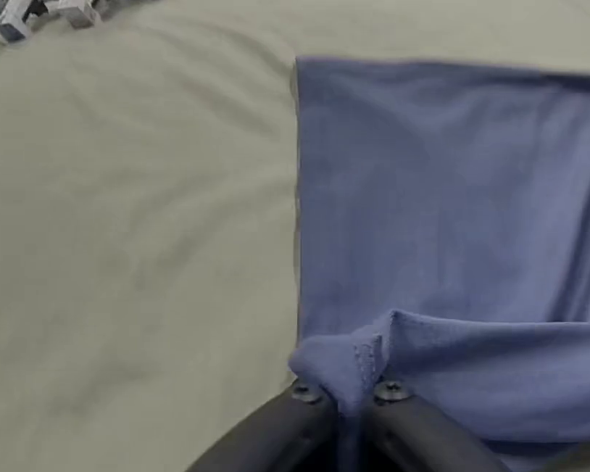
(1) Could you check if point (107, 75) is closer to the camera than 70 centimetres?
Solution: Yes
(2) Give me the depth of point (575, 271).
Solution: 21.5 centimetres
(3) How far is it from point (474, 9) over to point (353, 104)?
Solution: 40.6 centimetres
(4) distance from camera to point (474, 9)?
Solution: 55.8 centimetres
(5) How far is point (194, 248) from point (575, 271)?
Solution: 23.8 centimetres
